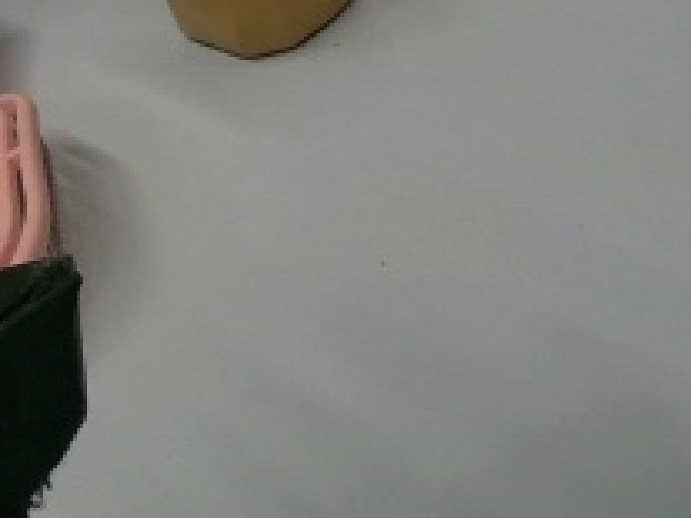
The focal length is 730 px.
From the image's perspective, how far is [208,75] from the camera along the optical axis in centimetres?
30.0

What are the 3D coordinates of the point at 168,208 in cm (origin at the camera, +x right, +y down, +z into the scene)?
(-6.0, -1.7, 24.9)

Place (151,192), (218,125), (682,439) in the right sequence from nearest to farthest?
(682,439) < (151,192) < (218,125)

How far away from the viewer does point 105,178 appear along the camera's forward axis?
0.264 m

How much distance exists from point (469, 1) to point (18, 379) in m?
0.281

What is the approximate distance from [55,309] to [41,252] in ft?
0.427

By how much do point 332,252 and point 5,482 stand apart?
0.511 ft

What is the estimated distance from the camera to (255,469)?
7.12 inches

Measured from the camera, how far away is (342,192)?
0.242 meters

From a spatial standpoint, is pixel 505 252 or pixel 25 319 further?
pixel 505 252

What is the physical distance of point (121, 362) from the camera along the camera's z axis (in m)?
0.209

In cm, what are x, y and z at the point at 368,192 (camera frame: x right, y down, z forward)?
(0.8, -2.2, 24.0)

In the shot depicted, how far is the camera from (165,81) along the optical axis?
0.301 meters

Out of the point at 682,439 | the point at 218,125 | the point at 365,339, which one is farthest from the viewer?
the point at 218,125

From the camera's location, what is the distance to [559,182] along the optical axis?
0.231 meters

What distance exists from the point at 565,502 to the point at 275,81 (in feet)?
0.637

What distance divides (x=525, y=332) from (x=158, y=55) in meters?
0.209

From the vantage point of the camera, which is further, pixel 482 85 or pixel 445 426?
pixel 482 85

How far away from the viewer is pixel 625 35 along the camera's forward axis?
0.279 meters

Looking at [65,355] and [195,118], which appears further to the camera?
[195,118]

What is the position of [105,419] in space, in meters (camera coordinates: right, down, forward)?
(-0.064, 0.042, 0.197)

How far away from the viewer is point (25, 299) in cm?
7.8

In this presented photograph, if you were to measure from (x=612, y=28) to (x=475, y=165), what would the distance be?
0.317ft
